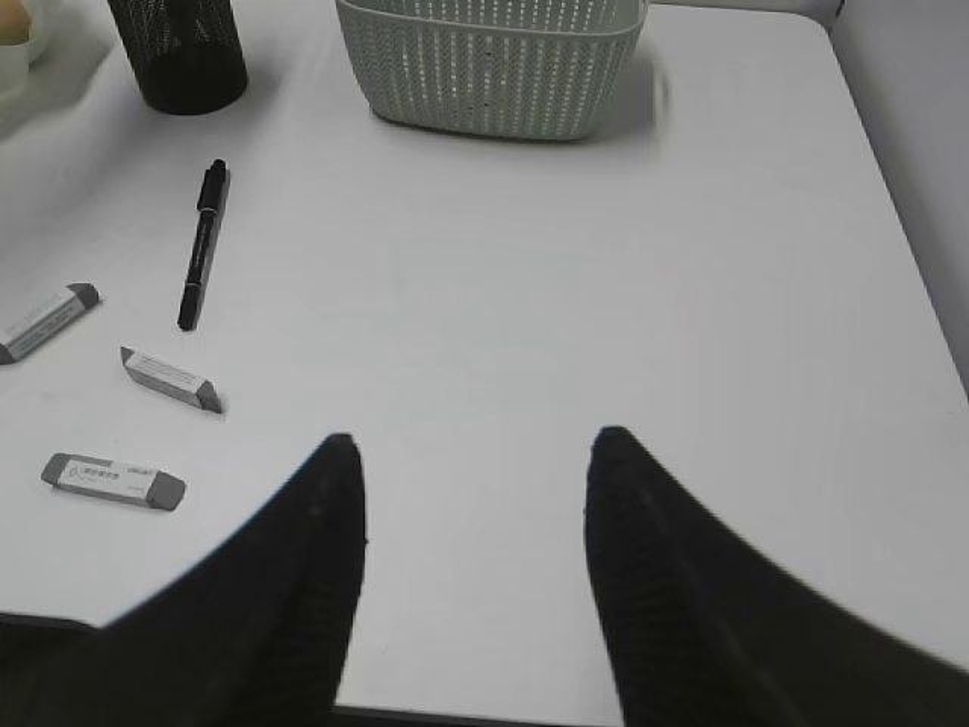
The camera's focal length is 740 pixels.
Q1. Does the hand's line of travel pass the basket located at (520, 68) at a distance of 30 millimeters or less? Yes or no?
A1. No

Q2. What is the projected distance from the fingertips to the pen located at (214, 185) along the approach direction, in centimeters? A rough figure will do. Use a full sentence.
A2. Depth-wise, along the approach, the pen located at (214, 185) lies in front of the fingers by 38 centimeters.

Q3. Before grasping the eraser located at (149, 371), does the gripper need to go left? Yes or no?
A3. Yes

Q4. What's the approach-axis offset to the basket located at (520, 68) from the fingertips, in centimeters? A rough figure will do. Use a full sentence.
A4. For the fingertips to be even with the basket located at (520, 68), the arm must advance 39 centimeters.

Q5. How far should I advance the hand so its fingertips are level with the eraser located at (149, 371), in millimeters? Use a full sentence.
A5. In the pointing direction, the distance still to close between the jaws and the eraser located at (149, 371) is 246 millimeters.

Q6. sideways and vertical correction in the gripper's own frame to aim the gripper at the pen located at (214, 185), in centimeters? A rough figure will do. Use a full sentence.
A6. To center the pen located at (214, 185) on the tool axis, the gripper moves 16 centimeters to the left and 4 centimeters down.

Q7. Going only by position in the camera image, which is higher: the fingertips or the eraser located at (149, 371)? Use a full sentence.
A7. The eraser located at (149, 371) is higher in the camera image.

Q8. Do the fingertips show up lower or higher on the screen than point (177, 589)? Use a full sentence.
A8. In the picture, the fingertips appear higher than point (177, 589).

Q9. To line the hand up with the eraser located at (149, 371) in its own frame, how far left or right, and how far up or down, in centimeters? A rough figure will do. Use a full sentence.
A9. In gripper coordinates, pointing the fingers straight at the eraser located at (149, 371) calls for a shift of 17 centimeters to the left and 10 centimeters down.

